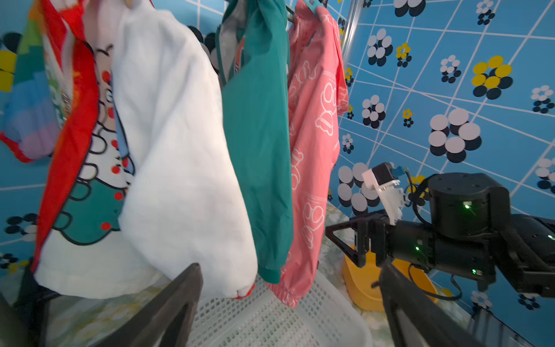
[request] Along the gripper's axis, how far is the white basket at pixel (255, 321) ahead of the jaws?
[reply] 17.7 centimeters.
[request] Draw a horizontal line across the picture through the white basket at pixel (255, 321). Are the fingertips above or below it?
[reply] Above.
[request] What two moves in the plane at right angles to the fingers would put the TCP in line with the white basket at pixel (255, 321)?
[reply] 7.1 centimeters to the left and 40.5 centimeters down.
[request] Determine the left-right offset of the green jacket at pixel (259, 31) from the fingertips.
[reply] 3.0 centimeters to the left.
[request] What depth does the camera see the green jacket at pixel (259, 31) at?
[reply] 21.1 centimeters.
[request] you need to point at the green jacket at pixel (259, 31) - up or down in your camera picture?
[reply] Up.
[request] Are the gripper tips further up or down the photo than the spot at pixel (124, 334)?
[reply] Up.
